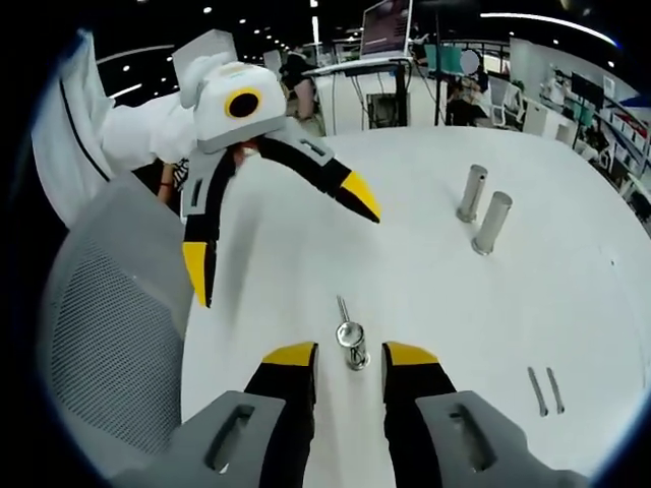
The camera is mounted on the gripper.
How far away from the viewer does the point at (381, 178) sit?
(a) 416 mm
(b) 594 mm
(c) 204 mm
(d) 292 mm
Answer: (d)
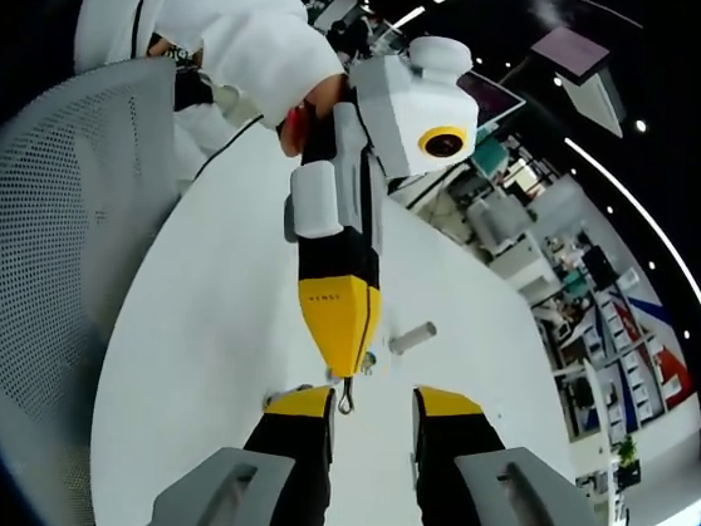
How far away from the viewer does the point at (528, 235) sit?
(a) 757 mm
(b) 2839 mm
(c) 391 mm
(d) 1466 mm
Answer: (b)
